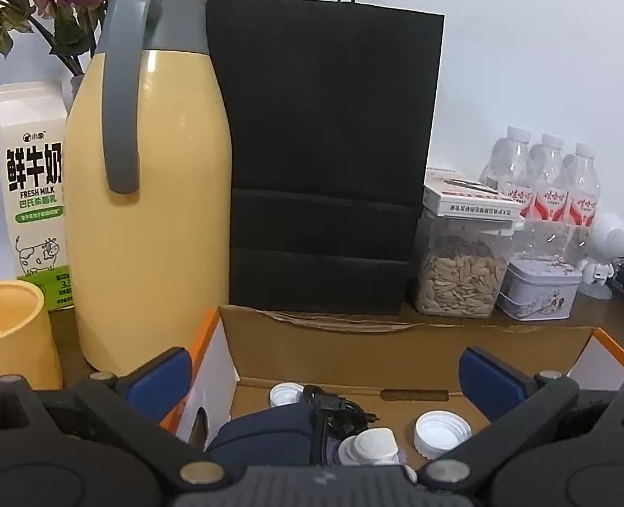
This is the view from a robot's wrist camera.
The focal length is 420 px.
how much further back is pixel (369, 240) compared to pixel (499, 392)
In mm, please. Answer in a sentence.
The range offset of pixel (369, 240) beyond pixel (499, 392) is 328 mm.
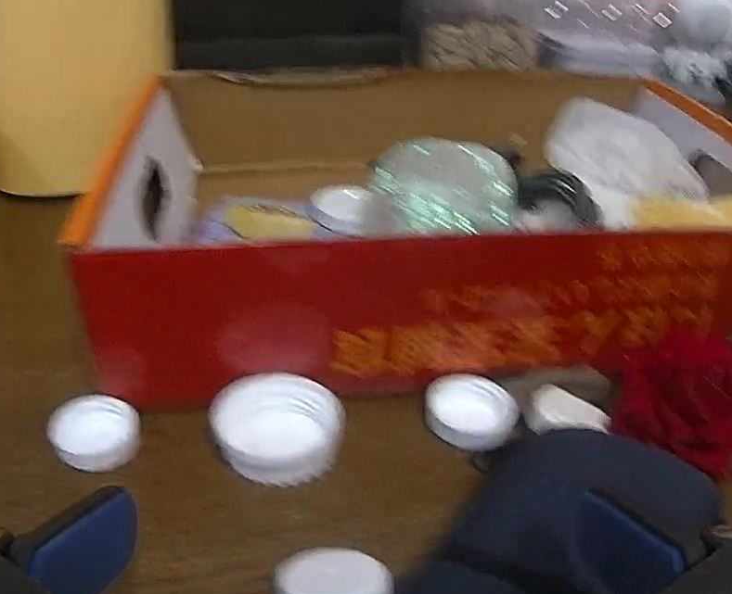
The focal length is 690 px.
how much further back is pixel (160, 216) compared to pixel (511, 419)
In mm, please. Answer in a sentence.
The range offset of pixel (160, 216) beyond pixel (511, 419) is 82 mm.
